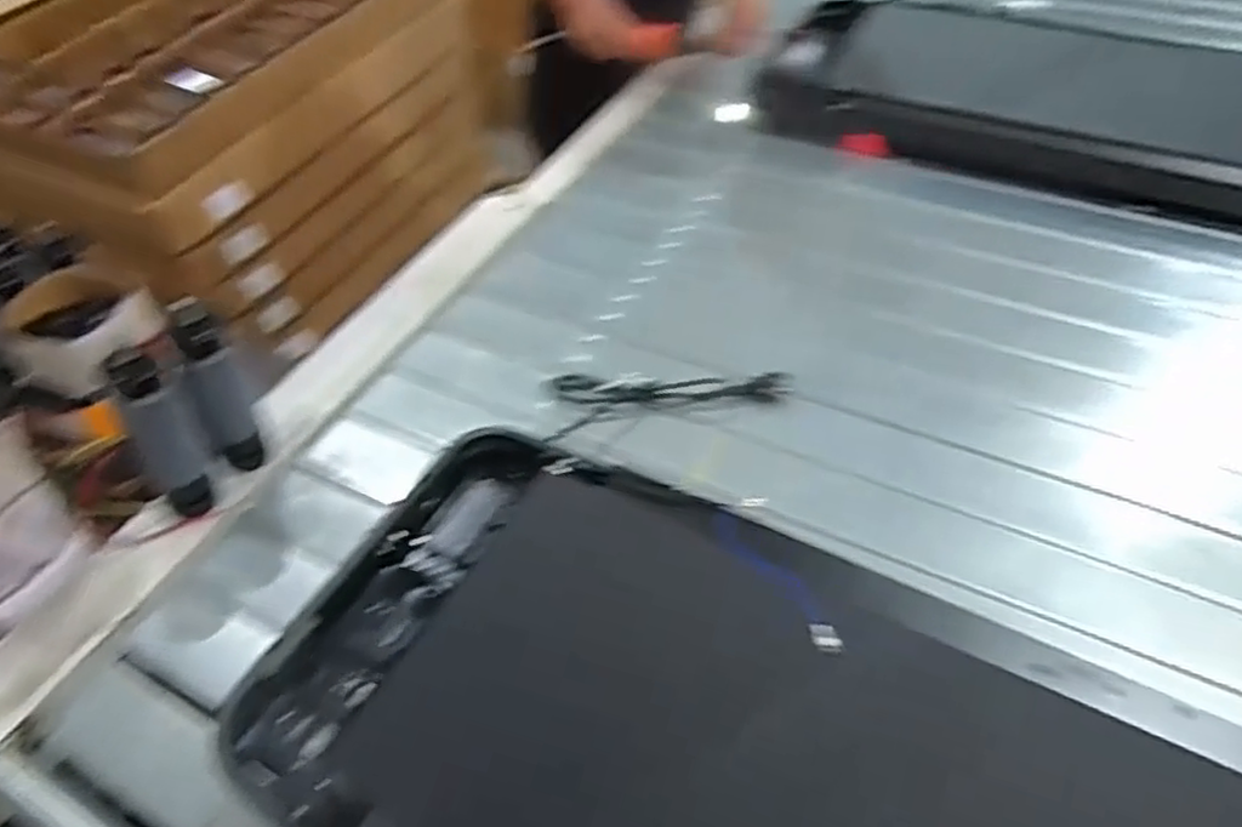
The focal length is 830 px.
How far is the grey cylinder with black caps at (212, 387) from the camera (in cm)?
96.5
